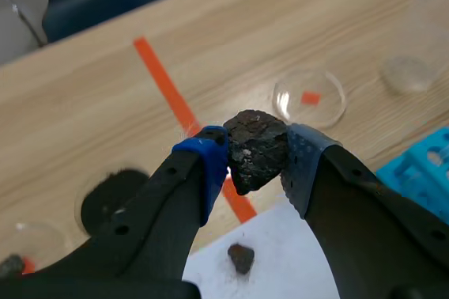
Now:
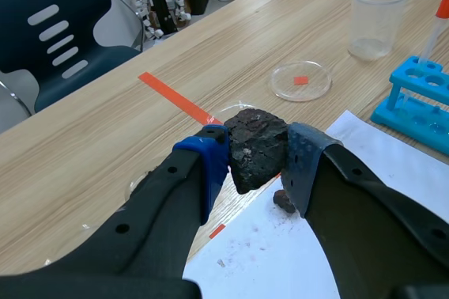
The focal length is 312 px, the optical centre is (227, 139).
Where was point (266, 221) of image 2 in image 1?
[214, 273]
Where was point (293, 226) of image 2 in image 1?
[239, 289]
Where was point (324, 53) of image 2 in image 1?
[351, 65]
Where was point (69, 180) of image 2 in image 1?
[28, 159]
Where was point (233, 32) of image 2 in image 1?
[255, 4]
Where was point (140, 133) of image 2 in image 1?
[115, 119]
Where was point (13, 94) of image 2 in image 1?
[14, 7]
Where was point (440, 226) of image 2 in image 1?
on the gripper
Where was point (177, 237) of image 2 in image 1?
on the gripper
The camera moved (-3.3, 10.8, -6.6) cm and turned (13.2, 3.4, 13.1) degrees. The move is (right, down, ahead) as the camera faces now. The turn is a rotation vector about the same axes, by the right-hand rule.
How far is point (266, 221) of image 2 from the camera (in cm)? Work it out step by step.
Same point in image 1: (214, 273)
Lens distortion: small
Without the rotation = (214, 273) rotated by (-13.2, -3.4, -13.1) degrees = (237, 371)
Shift in y = 371 - 221 = 150 px
Pixels from centre = 371 - 139 = 232 px
Depth = (focal length * move down - pixels from centre * move ahead) / shift = (312 * 10.8 - 232 * (-6.6)) / 150 = (3369.6 - (-1531.2)) / 150 = 4900.8 / 150 = 32.7 cm
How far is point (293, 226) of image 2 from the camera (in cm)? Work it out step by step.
Same point in image 1: (239, 289)
Lens distortion: small
Without the rotation = (239, 289) rotated by (-13.2, -3.4, -13.1) degrees = (269, 383)
Shift in y = 383 - 226 = 157 px
Pixels from centre = 383 - 139 = 244 px
Depth = (focal length * move down - pixels from centre * move ahead) / shift = (312 * 10.8 - 244 * (-6.6)) / 157 = (3369.6 - (-1610.4)) / 157 = 4980 / 157 = 31.7 cm
